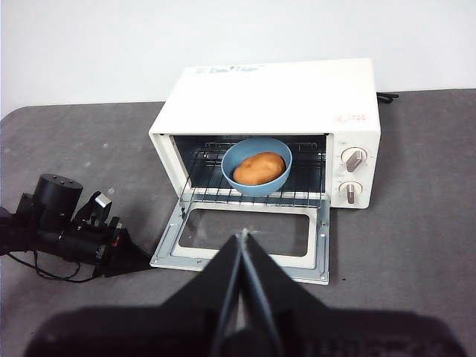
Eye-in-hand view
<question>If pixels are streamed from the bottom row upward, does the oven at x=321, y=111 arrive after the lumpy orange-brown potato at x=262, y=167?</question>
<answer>yes</answer>
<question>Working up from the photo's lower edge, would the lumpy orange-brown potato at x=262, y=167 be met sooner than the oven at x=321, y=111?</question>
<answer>yes</answer>
